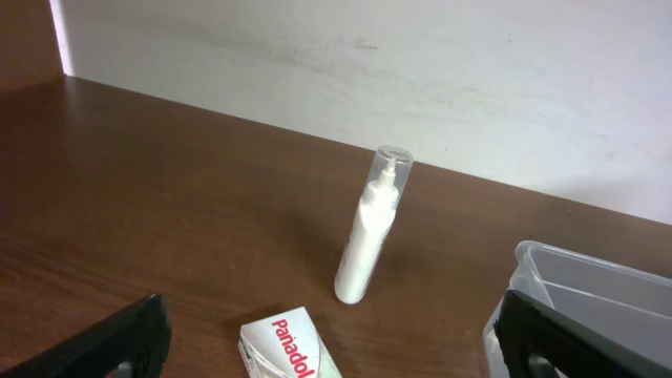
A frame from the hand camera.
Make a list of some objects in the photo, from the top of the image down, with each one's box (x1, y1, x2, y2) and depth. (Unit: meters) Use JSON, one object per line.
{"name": "white plastic bottle", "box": [335, 146, 413, 304], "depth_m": 0.257}
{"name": "clear plastic container", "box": [483, 242, 672, 378], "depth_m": 0.281}
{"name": "white Panadol box", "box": [238, 308, 341, 378], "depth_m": 0.232}

